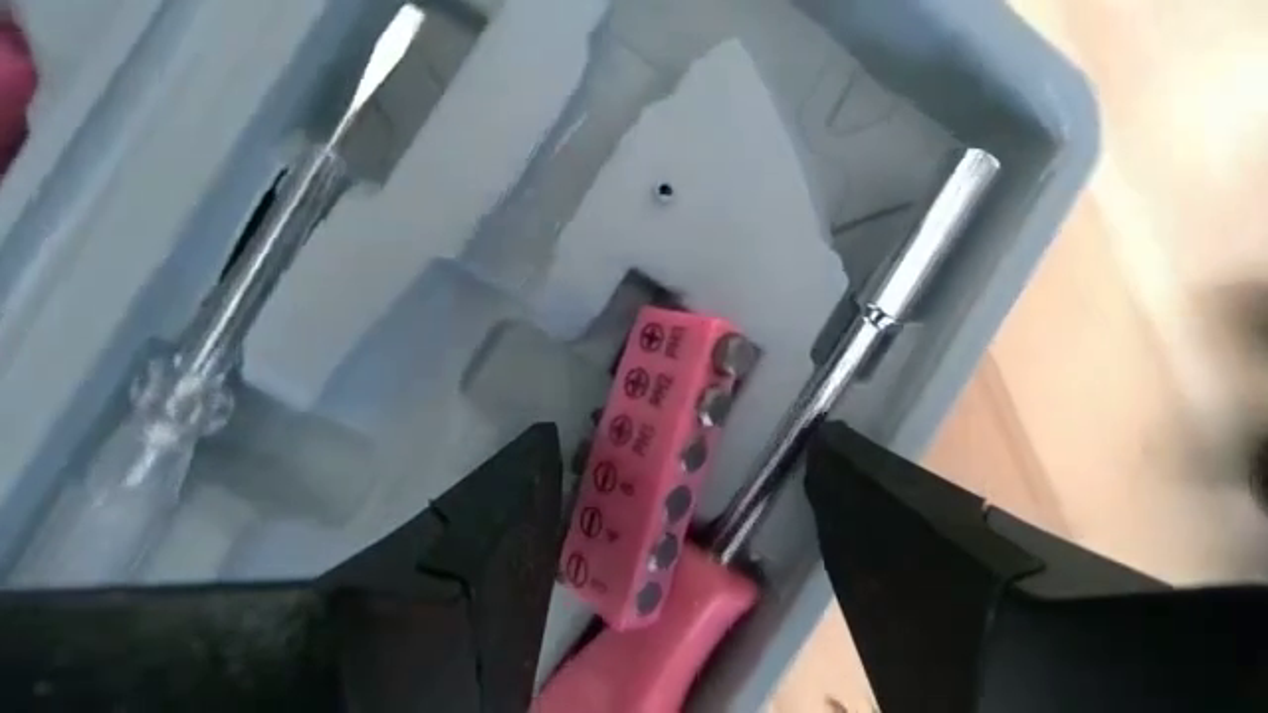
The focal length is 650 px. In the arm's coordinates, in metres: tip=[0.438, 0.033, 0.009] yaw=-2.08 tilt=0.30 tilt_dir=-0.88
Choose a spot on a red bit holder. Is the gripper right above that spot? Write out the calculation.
Red bit holder: pixel (688, 355)
Where the gripper would land: (695, 467)
Offset right in the picture ~ -0.003 m
Offset up in the picture ~ 0.019 m
Picture right, in the arm's axes = (cos(yaw), sin(yaw)) = (cos(-2.08), sin(-2.08)) = (-0.487, -0.873)
Picture up, in the arm's axes = (-sin(yaw), cos(yaw)) = (0.873, -0.487)
Move = offset right * picture right + offset up * picture up = -0.003 * (-0.487, -0.873) + 0.019 * (0.873, -0.487) = (0.018, -0.007) m
New position = tip + move = (0.438, 0.033) + (0.018, -0.007) = (0.456, 0.026) m
Distance to move = sqrt(0.018**2 + (-0.007)**2) = 0.019 m
Lined up (within 0.02 m)? 0.019 < 0.02, so yes
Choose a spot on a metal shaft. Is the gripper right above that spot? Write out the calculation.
Metal shaft: pixel (886, 296)
Where the gripper would land: (695, 467)
Offset right in the picture ~ 0.033 m
Offset up in the picture ~ 0.029 m
Picture right, in the arm's axes = (cos(yaw), sin(yaw)) = (cos(-2.08), sin(-2.08)) = (-0.487, -0.873)
Picture up, in the arm's axes = (-sin(yaw), cos(yaw)) = (0.873, -0.487)
Move = offset right * picture right + offset up * picture up = 0.033 * (-0.487, -0.873) + 0.029 * (0.873, -0.487) = (0.009, -0.043) m
New position = tip + move = (0.438, 0.033) + (0.009, -0.043) = (0.447, -0.010) m
Distance to move = sqrt(0.009**2 + (-0.043)**2) = 0.044 m
Lined up (within 0.02 m)? 0.044 >= 0.02, so no
